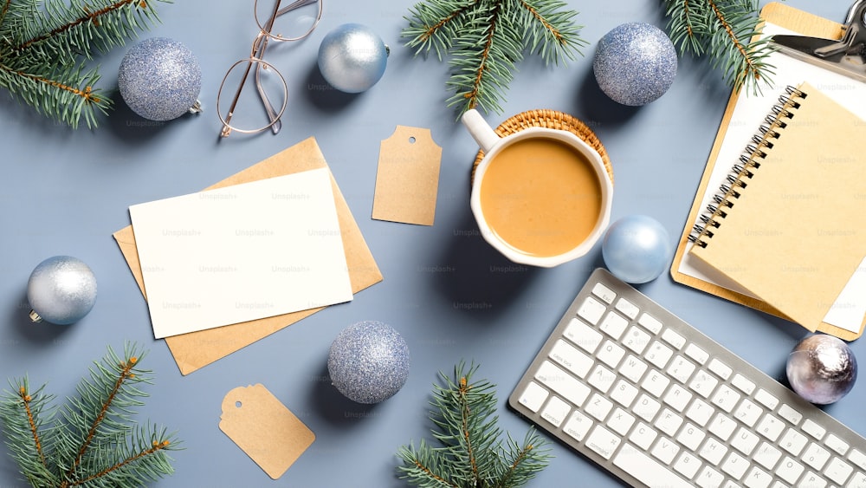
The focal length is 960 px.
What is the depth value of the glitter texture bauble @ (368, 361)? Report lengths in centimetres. Around 67.3 cm.
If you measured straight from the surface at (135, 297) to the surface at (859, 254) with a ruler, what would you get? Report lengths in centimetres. 54.6 cm
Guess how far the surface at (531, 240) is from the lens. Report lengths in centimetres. 66.6 cm, roughly.
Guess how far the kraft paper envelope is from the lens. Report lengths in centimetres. I'd say 72.7 cm.
